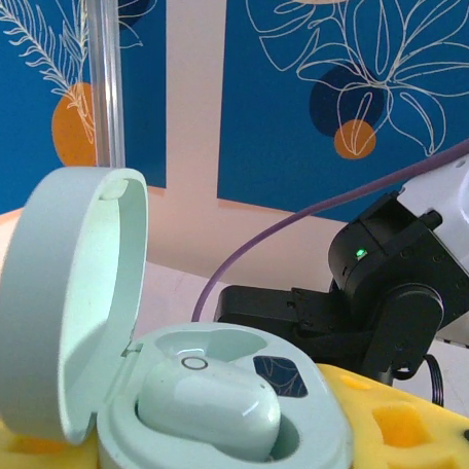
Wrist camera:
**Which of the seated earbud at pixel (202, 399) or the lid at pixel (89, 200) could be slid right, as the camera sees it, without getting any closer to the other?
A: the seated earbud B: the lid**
A

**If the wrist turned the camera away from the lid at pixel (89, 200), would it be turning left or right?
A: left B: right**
B

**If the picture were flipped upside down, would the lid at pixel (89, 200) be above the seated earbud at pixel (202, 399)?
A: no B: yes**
A

